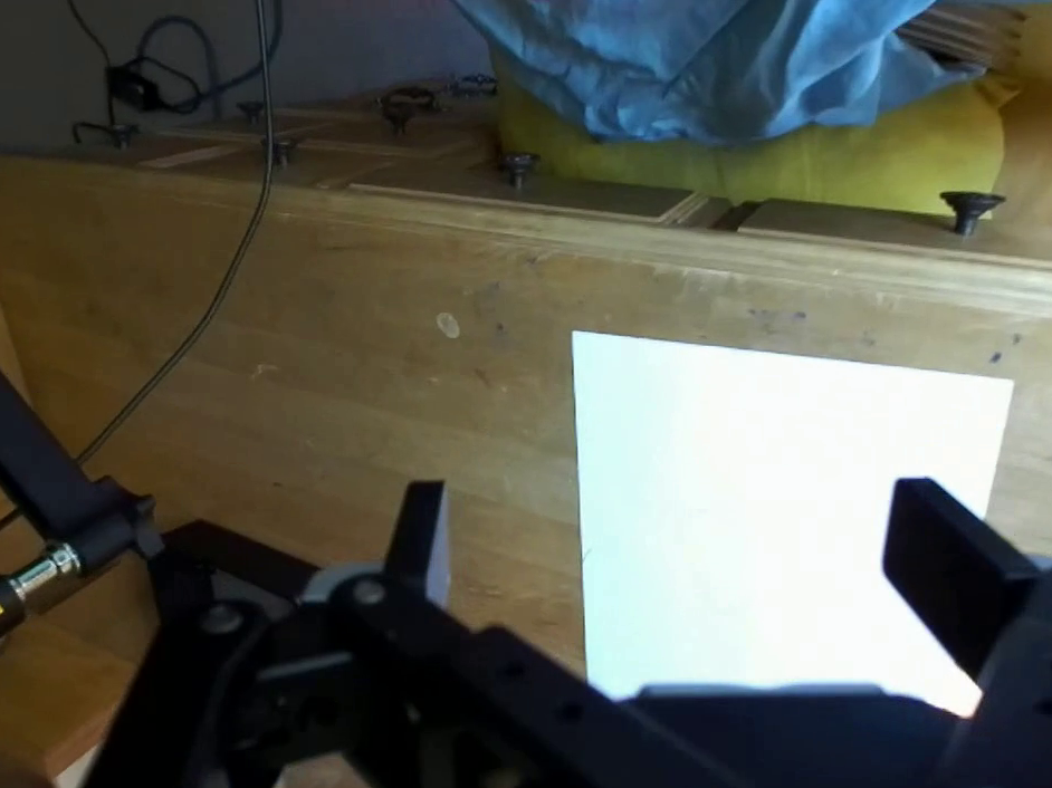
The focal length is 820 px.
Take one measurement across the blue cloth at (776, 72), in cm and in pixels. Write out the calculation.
True span ≈ 28.7 cm
Edges: (506, 72), (979, 72)
Span in the image = 979 − 506 = 473 px
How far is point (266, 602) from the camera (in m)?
0.641
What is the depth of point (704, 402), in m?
0.447
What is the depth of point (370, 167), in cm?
59.7
